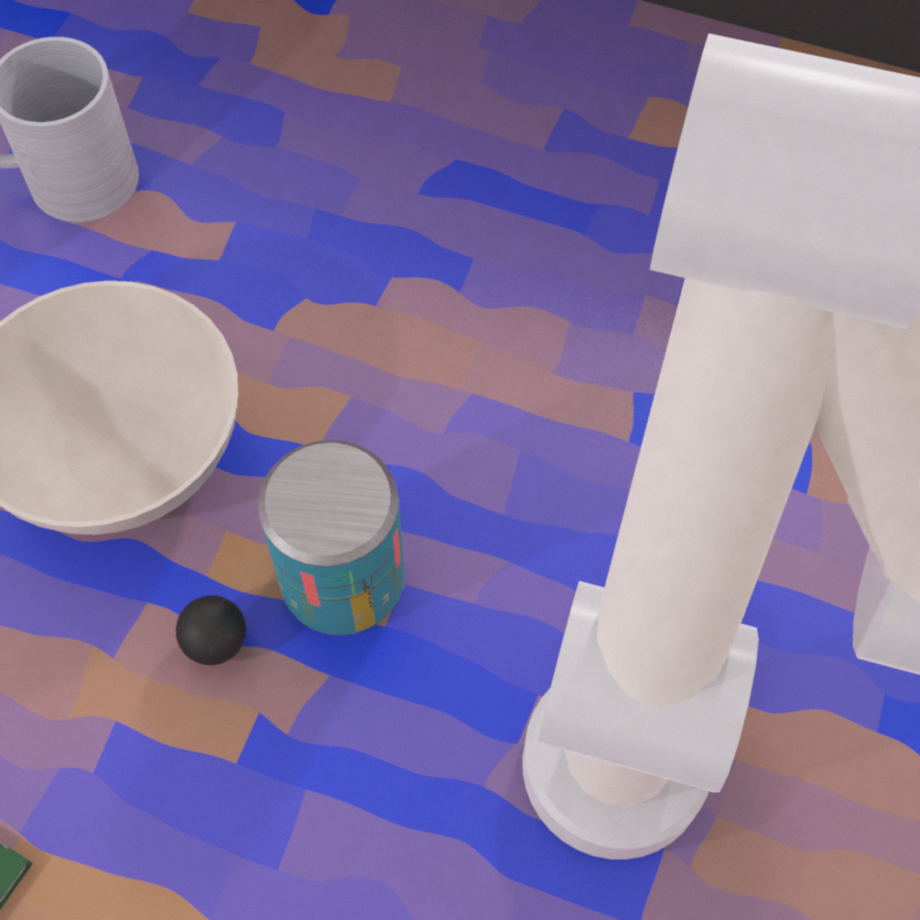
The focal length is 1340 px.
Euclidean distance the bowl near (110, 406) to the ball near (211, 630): 18.7 centimetres.
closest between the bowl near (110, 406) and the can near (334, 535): The can.
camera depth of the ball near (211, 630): 74.4 centimetres.
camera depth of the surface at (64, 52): 88.1 centimetres.
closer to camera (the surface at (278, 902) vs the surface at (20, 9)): The surface at (278, 902).
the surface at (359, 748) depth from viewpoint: 75.2 centimetres.
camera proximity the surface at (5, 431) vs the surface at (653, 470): The surface at (653, 470).
